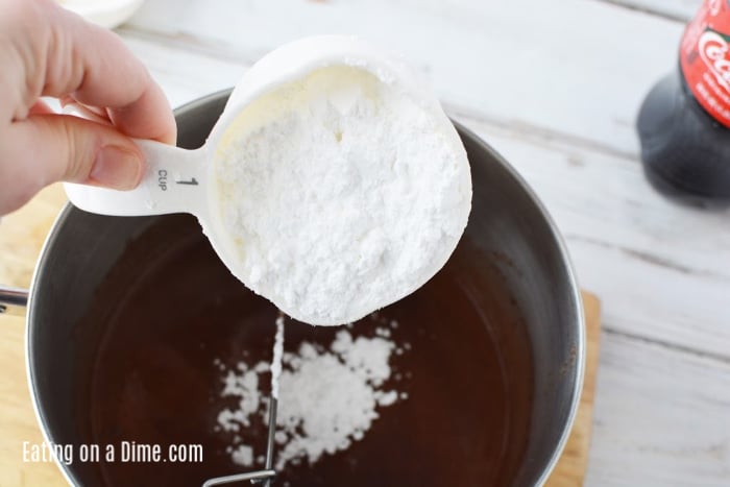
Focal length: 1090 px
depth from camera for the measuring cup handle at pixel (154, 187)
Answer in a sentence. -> Along the camera's viewing axis, the measuring cup handle at pixel (154, 187) is 0.374 meters out.
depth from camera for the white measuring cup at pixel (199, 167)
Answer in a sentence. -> Along the camera's viewing axis, the white measuring cup at pixel (199, 167) is 0.373 meters out.
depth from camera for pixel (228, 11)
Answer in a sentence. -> Along the camera's viewing axis, pixel (228, 11) is 0.552 meters out.
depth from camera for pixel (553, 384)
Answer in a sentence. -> Along the camera's viewing axis, pixel (553, 384) is 0.451 meters out.
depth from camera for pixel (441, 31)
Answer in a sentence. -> Along the camera's viewing axis, pixel (441, 31) is 0.556 meters out.
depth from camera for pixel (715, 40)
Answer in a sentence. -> Along the camera's viewing axis, pixel (715, 40) is 0.454 meters out.
